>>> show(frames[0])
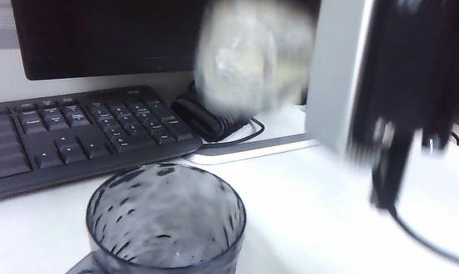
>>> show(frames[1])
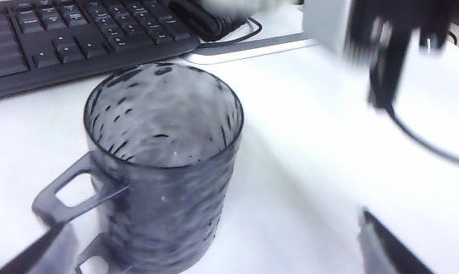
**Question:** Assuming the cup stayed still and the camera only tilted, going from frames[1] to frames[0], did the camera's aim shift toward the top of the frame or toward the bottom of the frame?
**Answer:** toward the top of the frame

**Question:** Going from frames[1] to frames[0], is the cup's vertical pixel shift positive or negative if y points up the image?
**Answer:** negative

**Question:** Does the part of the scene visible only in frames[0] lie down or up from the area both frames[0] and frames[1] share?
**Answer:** up

